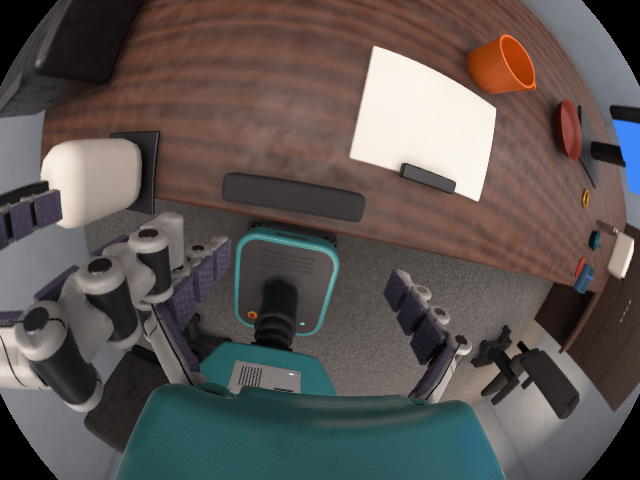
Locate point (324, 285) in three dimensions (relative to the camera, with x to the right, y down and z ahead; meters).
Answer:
(0.021, 0.212, 0.980)

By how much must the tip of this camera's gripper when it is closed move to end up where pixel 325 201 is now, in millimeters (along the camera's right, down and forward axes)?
(14, -75, 156)

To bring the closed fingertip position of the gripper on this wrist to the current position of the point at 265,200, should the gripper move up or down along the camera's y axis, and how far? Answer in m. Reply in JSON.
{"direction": "up", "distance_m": 0.077}

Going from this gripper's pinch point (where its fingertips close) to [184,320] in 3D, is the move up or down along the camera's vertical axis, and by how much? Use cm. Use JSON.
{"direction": "down", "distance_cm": 1.8}

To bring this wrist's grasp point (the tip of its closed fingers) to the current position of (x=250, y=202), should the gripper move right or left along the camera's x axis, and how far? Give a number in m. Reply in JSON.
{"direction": "left", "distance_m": 0.096}

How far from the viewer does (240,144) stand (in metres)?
0.299

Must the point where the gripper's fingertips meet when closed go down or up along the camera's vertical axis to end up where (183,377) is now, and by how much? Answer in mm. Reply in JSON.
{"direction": "down", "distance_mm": 22}

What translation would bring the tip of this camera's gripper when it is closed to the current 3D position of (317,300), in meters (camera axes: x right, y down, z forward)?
(-0.006, 0.273, 0.861)

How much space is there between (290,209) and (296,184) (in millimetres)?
38

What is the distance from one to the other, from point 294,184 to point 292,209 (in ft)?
0.120

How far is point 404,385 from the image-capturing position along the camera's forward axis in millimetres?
1789

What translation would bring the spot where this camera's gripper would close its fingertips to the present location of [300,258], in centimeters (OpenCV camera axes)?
(-7.9, 6.0, 77.6)

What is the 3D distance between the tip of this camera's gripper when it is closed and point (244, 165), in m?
0.242

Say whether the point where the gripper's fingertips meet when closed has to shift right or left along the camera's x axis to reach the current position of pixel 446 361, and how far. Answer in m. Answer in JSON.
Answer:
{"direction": "right", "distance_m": 0.059}

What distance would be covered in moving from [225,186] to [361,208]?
205 millimetres

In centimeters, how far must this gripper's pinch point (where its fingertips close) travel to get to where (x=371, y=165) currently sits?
23.9

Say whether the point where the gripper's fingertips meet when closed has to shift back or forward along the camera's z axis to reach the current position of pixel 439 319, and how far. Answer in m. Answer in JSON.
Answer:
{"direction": "back", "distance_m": 0.050}

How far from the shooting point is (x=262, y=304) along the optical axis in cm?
81.1

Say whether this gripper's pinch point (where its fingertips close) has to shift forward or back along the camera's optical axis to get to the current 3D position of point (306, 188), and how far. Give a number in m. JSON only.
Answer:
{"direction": "forward", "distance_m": 0.149}

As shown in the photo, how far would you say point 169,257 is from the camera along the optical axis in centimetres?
6.5
